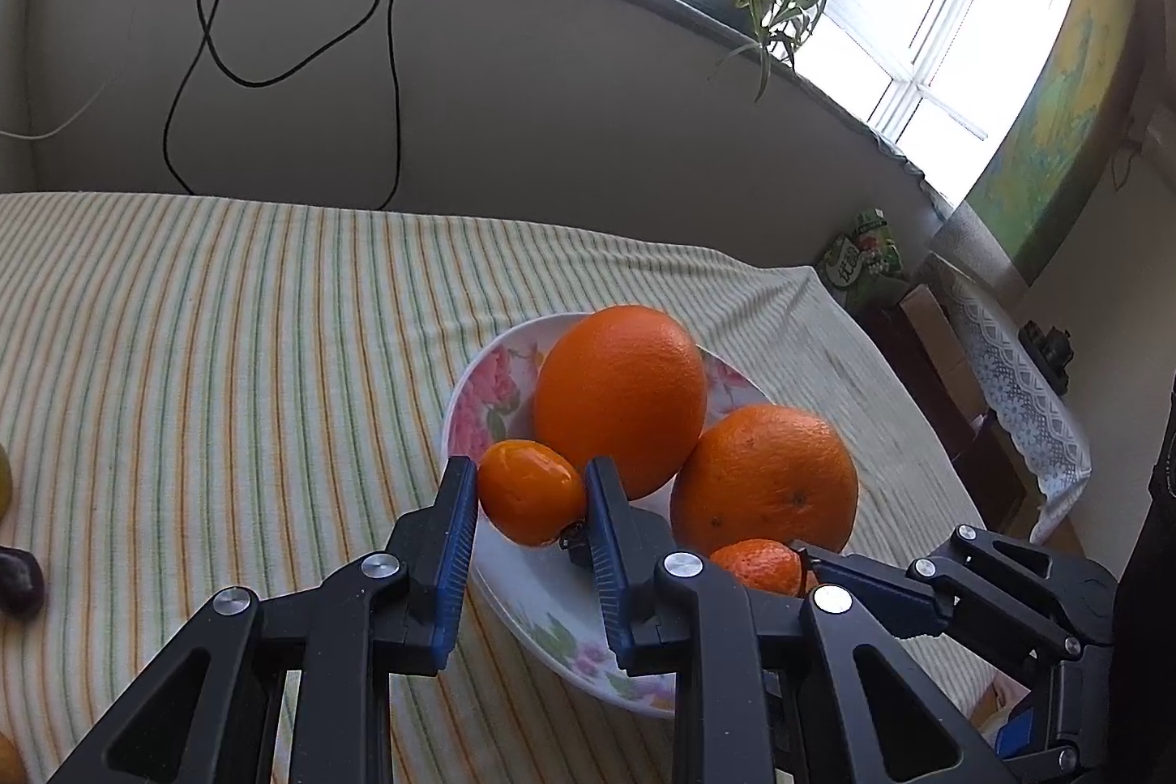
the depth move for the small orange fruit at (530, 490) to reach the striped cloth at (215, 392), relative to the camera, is farther
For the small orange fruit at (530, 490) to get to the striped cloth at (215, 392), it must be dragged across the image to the left.
